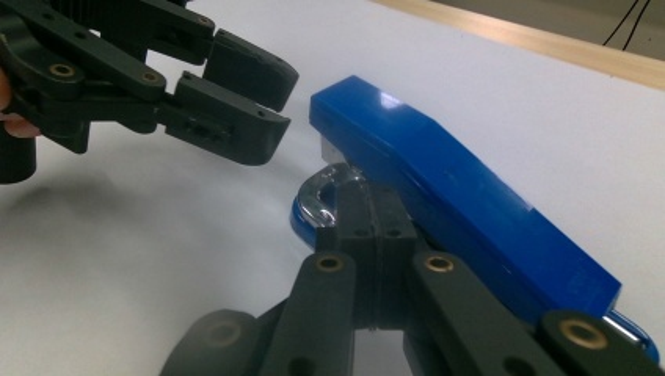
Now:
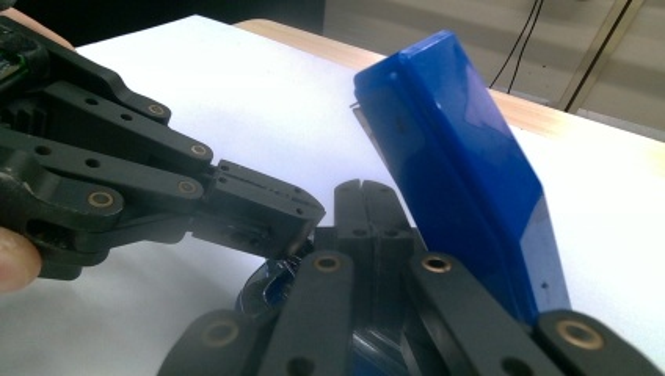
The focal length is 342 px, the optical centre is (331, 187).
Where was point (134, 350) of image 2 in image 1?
[209, 229]
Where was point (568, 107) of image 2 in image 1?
out of view
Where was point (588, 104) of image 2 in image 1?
out of view
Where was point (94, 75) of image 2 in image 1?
moved
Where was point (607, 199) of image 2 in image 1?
out of view
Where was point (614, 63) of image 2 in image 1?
out of view
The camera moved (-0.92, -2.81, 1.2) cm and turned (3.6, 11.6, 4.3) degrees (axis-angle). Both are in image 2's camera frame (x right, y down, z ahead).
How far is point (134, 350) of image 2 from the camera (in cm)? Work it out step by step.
In image 1: (209, 229)
Lens distortion: small
Without the rotation = (209, 229) rotated by (-3.6, -11.6, -4.3) degrees = (127, 269)
Shift in y = 269 - 350 = -81 px
Pixels from centre = 269 - 187 = 82 px
Depth = (focal length * move down - pixels from centre * move ahead) / shift = (342 * (-2.81) - 82 * 1.2) / (-81) = (-961.02 - 98.4) / (-81) = -1059.42 / (-81) = 13.1 cm
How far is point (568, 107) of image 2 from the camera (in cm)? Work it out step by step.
In image 1: out of view, so can't triangulate
Depth ≈ 118.6 cm
